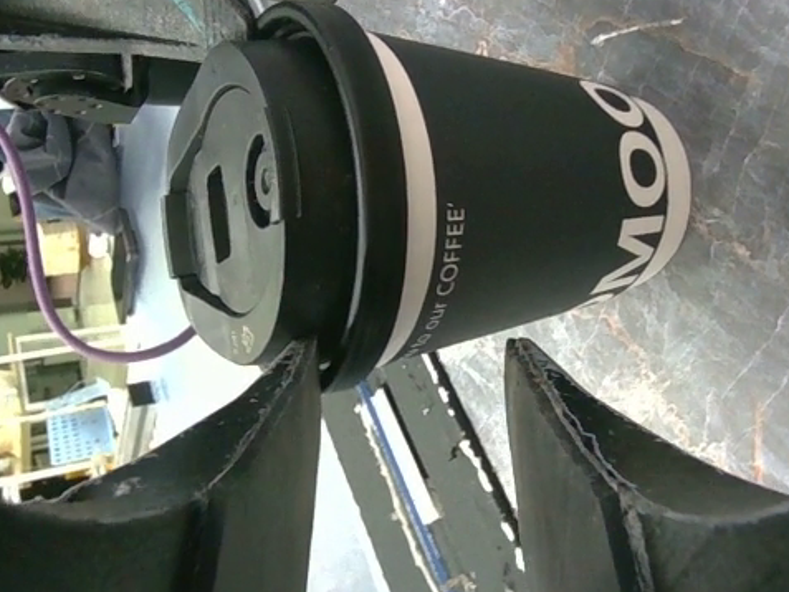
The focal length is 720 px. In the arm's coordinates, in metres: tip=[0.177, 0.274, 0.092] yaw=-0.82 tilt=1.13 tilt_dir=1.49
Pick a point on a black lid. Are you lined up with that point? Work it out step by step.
Black lid: at (262, 187)
Going straight down, the gripper lands at: (418, 352)
Gap right in the picture ≈ -0.018 m
Gap up in the picture ≈ 0.035 m
Picture right, in the arm's axes = (cos(yaw), sin(yaw)) = (cos(-0.82), sin(-0.82)) = (0.682, -0.731)
Picture up, in the arm's axes = (-sin(yaw), cos(yaw)) = (0.731, 0.682)
Move = gap right * picture right + gap up * picture up = -0.018 * (0.682, -0.731) + 0.035 * (0.731, 0.682) = (0.013, 0.037) m
Goal = tip + move = (0.177, 0.274) + (0.013, 0.037) = (0.190, 0.311) m
Length of the move = sqrt(0.013^2 + 0.037^2) = 0.039 m
Lined up (within 0.02 m)? 0.039 >= 0.02, so no
